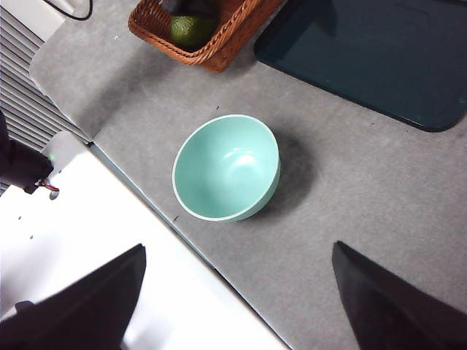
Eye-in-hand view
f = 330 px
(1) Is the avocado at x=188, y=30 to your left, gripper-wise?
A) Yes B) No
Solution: A)
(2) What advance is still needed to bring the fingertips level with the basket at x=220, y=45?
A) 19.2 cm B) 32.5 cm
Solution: B)
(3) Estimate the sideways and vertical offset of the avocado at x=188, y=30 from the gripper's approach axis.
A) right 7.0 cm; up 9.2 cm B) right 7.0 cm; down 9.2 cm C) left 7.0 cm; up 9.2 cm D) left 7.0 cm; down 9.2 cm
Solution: C)
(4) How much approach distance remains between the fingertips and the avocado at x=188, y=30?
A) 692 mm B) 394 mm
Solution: B)
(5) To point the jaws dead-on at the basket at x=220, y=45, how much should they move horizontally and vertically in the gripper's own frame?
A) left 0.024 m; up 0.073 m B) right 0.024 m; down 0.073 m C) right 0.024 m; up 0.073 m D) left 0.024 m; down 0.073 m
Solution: A)
